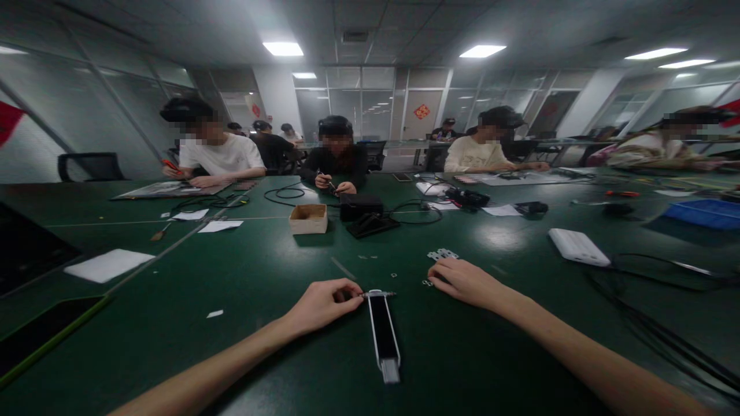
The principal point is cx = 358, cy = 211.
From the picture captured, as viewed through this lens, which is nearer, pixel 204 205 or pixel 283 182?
pixel 204 205

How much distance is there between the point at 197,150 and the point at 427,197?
1404mm

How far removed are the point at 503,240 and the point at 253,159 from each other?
135.3 cm

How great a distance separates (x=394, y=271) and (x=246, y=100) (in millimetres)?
7117

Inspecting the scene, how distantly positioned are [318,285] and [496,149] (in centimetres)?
171.3

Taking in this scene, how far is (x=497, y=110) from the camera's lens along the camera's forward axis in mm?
1134

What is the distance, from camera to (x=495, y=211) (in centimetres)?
67.0

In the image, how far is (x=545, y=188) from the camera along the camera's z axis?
895 millimetres

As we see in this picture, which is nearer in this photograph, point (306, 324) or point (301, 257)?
point (306, 324)

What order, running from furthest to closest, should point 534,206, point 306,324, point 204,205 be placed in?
point 204,205
point 534,206
point 306,324

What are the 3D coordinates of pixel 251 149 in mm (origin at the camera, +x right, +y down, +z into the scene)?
(-670, -512, 1146)

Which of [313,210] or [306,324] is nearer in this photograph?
[306,324]

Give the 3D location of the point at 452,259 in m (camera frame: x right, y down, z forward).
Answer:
(0.188, 0.131, 0.369)

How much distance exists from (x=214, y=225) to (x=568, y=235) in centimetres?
101.5

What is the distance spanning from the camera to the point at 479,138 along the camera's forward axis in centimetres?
122.4

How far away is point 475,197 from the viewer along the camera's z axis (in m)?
0.741

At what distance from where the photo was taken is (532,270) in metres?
0.393

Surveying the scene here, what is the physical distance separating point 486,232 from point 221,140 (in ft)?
4.705

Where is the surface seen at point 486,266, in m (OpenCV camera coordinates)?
(0.283, 0.164, 0.407)

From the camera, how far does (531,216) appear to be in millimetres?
639

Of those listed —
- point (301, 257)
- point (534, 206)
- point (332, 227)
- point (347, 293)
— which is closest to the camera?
point (347, 293)

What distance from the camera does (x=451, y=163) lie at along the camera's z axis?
4.289 feet

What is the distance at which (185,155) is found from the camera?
1.115 metres
